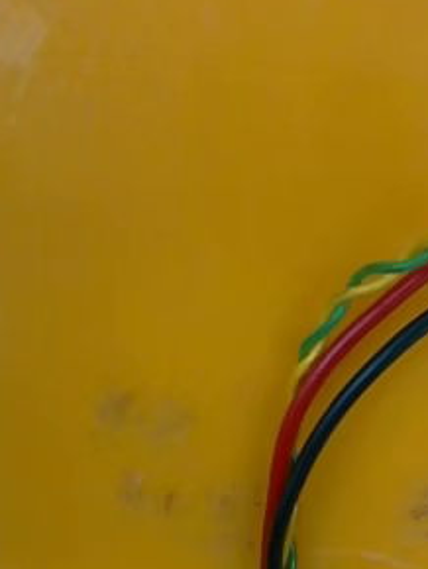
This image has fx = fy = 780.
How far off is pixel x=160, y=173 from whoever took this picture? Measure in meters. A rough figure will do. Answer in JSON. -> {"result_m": 0.08}
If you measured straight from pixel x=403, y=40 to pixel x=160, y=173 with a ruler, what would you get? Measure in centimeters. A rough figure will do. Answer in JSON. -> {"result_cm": 3}
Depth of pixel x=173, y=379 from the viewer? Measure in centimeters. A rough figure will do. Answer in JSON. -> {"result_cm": 8}
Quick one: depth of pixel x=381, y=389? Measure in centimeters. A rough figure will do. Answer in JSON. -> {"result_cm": 8}
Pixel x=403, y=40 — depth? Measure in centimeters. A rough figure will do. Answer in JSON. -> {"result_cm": 7}
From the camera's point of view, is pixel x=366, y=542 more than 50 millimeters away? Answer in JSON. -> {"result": true}
